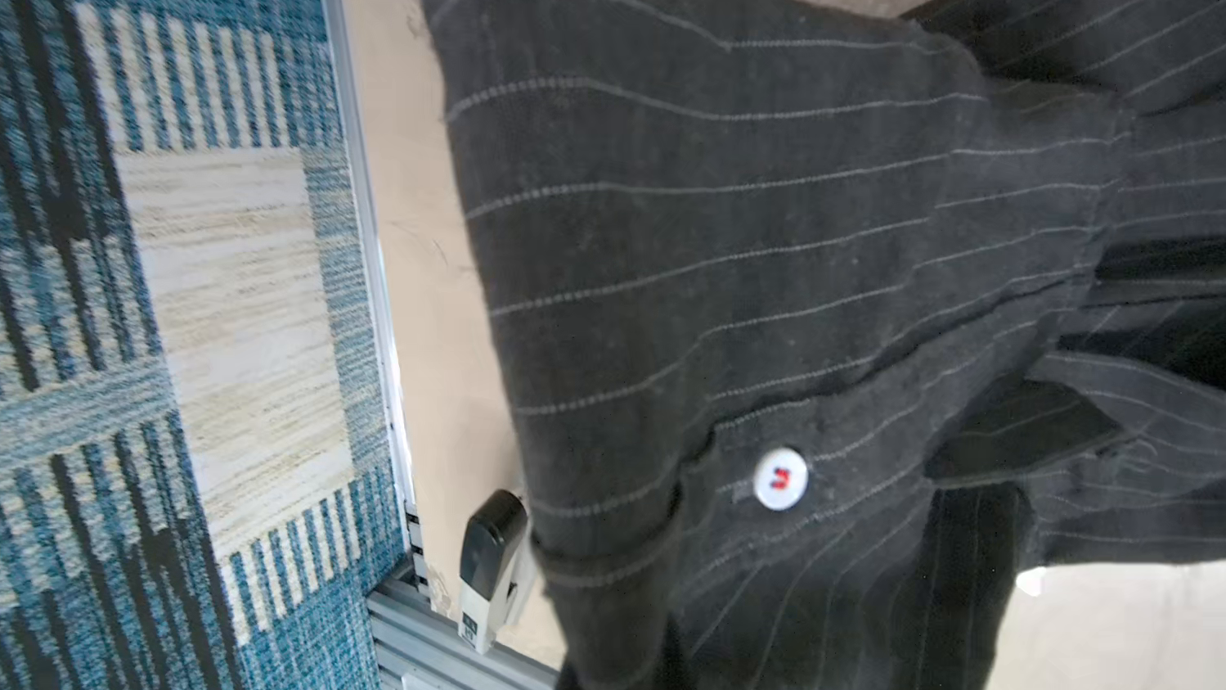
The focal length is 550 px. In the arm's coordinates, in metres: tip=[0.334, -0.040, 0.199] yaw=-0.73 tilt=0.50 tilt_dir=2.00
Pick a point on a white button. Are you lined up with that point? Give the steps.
White button: pixel (781, 468)
Spot straight below the gripper: (798, 335)
Gap right in the image ≈ 0.019 m, after correcting for the viewing angle (in raw pixels, the point is left of the landing spot)
Gap up in the image ≈ 0.016 m, after correcting for the viewing angle (in raw pixels, the point is below the landing spot)
Image right, in the arm's axes = (cos(yaw), sin(yaw)) = (cos(-0.73), sin(-0.73)) = (0.745, -0.667)
Image up, in the arm's axes = (-sin(yaw), cos(yaw)) = (0.667, 0.745)
Move = gap right * image right + gap up * image up = 0.019 * (0.745, -0.667) + 0.016 * (0.667, 0.745) = (0.025, -0.001) m
Goal = tip + move = (0.334, -0.040) + (0.025, -0.001) = (0.359, -0.041) m
Distance to move = sqrt(0.025^2 + (-0.001)^2) = 0.025 m
Lined up (within 0.02 m)? 0.025 >= 0.02, so no
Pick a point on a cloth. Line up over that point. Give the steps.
Cloth: pixel (1021, 246)
Spot straight below the gripper: (798, 335)
Gap right in the image ≈ 0.069 m
Gap up in the image ≈ 0.051 m
Image right, in the arm's axes = (cos(yaw), sin(yaw)) = (cos(-0.73), sin(-0.73)) = (0.745, -0.667)
Image up, in the arm's axes = (-sin(yaw), cos(yaw)) = (0.667, 0.745)
Move = gap right * image right + gap up * image up = 0.069 * (0.745, -0.667) + 0.051 * (0.667, 0.745) = (0.085, -0.008) m
Goal = tip + move = (0.334, -0.040) + (0.085, -0.008) = (0.419, -0.048) m
Distance to move = sqrt(0.085^2 + (-0.008)^2) = 0.085 m
Lined up before the move (within 0.02 m)? 0.085 >= 0.02, so no
